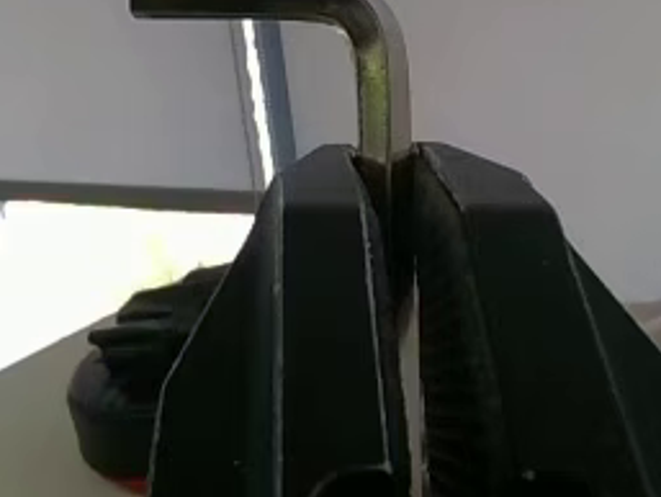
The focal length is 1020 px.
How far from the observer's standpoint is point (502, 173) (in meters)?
0.088

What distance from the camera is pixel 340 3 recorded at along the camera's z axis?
10.1 cm

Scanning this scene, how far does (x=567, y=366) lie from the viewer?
0.224ft

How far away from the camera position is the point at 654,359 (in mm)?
72

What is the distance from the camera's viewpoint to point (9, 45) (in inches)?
39.83

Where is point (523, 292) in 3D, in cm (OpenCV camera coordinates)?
(1.3, 0.3, 7.2)

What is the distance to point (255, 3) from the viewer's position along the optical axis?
0.100m

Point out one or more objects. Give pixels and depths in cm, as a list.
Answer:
- hex key (376,60): 10.1 cm

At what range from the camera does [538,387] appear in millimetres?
67

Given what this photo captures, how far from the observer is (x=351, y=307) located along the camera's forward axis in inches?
2.77

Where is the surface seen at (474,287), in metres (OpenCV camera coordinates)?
(0.010, 0.003, 0.072)

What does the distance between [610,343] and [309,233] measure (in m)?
0.022
